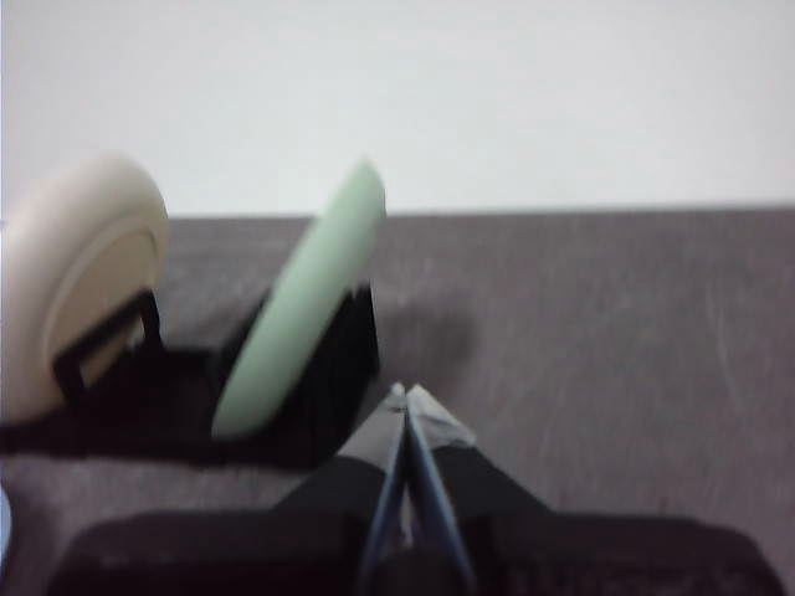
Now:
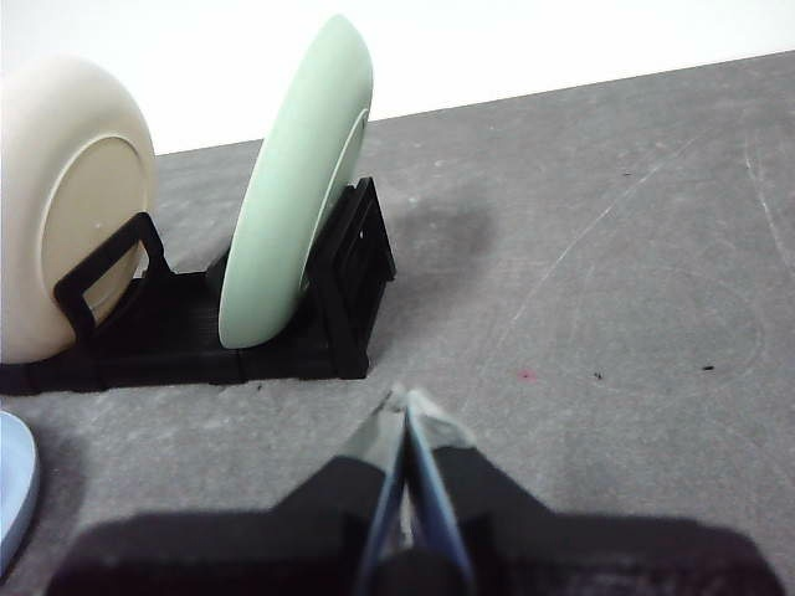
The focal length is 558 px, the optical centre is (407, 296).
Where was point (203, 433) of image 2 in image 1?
hidden
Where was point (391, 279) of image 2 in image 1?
[376, 379]
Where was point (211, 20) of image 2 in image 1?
[233, 110]
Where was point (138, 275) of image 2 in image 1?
[130, 346]
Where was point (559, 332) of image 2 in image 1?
[529, 451]
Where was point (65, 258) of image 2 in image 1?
[70, 329]
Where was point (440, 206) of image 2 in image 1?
[427, 310]
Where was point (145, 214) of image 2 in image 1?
[150, 291]
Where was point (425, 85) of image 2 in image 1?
[423, 192]
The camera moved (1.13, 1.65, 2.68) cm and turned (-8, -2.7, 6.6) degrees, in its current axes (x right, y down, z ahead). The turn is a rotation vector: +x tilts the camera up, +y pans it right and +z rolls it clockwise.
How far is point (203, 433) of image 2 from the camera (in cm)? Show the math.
Same point in image 1: hidden, so can't triangulate
Estimated depth ≈ 31.9 cm
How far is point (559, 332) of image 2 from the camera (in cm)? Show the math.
Same point in image 1: (529, 451)
Lens distortion: small
Corrected for the turn = (529, 451) rotated by (8, 2.7, -6.6) degrees = (566, 355)
Shift in y = 355 - 332 = 23 px
Pixels from centre = 355 - 296 = 59 px
Depth = (focal length · move down - pixels from centre · move ahead) / shift = (558 · 1.65 - 59 · 2.68) / 23 = (920.7 - 158.12) / 23 = 762.58 / 23 = 33.2 cm
